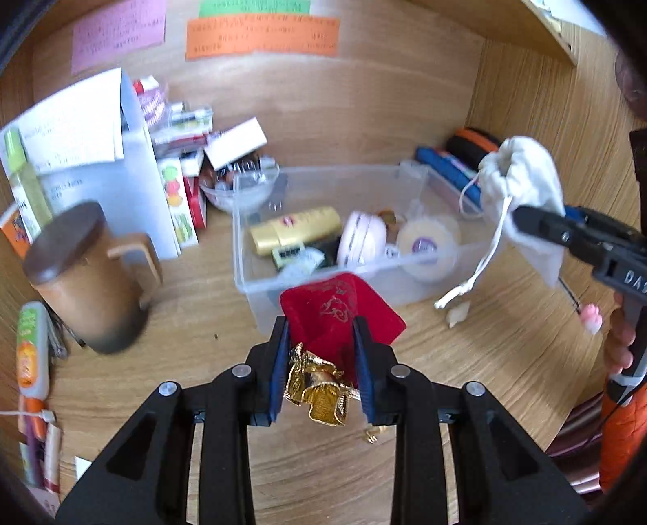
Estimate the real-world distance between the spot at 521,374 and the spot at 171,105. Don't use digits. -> Nineteen inches.
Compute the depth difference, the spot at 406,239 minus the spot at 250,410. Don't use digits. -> Seven inches.
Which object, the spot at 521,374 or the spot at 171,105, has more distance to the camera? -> The spot at 171,105.
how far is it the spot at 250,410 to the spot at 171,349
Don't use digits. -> Six inches.
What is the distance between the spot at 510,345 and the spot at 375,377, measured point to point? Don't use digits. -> Nine inches.
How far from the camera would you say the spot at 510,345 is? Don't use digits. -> Eight inches.
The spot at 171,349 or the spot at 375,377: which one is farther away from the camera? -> The spot at 171,349.
